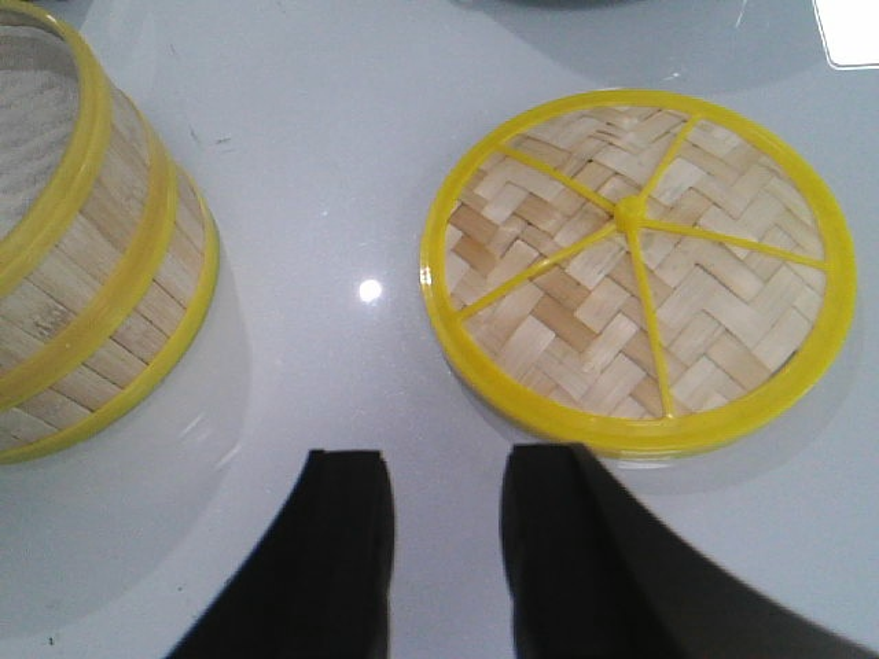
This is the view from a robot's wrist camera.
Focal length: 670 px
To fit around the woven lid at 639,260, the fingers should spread 21.7cm.
